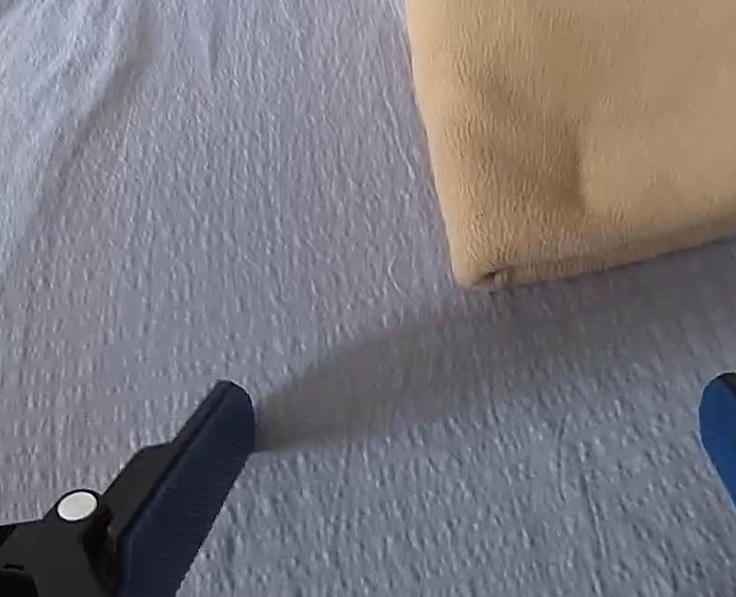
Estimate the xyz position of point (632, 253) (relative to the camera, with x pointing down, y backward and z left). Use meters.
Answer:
(-0.010, -0.125, -0.063)

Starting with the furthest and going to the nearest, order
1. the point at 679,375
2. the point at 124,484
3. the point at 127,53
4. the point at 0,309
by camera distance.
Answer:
the point at 127,53
the point at 0,309
the point at 679,375
the point at 124,484

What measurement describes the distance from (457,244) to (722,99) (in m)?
0.075

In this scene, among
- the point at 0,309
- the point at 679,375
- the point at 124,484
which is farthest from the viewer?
the point at 0,309

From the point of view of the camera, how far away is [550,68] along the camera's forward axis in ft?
0.401

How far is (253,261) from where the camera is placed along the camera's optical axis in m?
0.139

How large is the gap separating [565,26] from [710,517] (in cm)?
12.1

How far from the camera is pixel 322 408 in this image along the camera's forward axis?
0.121 m

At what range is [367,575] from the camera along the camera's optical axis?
103mm

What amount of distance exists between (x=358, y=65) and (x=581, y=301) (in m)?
0.102

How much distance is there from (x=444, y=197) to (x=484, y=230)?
14 millimetres

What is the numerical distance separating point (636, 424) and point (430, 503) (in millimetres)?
47

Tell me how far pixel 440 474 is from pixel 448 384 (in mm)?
20

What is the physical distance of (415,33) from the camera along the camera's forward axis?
139 millimetres

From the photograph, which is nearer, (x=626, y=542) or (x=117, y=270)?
(x=626, y=542)

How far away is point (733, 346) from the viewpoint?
11.7 centimetres

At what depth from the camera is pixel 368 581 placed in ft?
0.338

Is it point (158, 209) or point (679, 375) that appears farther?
point (158, 209)

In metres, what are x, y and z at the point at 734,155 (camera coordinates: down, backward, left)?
(-0.033, -0.112, -0.086)

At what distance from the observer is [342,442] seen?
0.117 m

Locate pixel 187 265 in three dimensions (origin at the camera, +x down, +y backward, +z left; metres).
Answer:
(-0.007, -0.140, 0.046)

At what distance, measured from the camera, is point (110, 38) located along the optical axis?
0.190 m

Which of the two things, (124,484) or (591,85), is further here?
(591,85)
